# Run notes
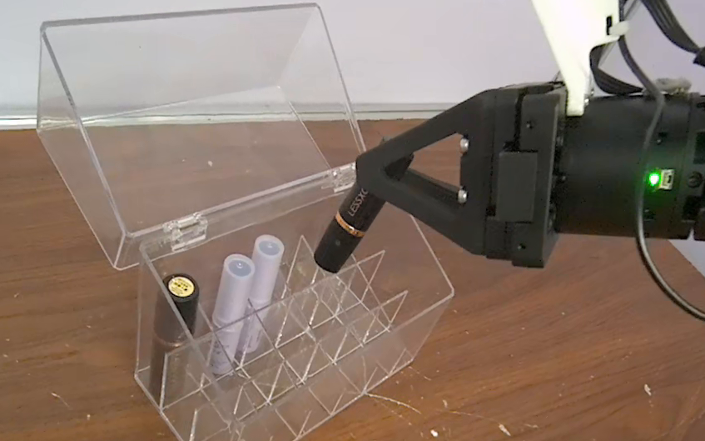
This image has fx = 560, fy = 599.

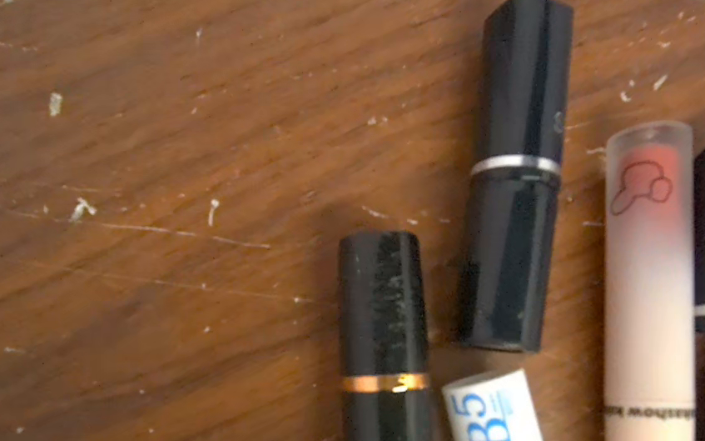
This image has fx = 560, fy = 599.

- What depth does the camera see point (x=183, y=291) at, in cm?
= 13.3
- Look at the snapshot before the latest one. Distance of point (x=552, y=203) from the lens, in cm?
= 25.0
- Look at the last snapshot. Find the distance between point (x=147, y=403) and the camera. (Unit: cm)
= 12.6
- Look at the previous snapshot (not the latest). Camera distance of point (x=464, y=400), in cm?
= 39.9
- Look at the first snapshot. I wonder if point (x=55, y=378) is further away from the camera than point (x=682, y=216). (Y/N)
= Y
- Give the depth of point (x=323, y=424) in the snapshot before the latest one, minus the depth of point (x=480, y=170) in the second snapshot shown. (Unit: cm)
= 20.6
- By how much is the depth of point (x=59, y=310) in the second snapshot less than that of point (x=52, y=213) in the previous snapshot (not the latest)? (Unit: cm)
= 27.2
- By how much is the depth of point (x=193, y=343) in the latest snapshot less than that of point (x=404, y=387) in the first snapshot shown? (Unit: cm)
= 25.8
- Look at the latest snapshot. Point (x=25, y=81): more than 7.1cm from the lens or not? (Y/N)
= Y
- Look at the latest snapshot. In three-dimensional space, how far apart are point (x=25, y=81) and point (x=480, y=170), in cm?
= 10.9
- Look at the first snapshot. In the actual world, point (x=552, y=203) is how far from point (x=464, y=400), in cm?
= 19.7
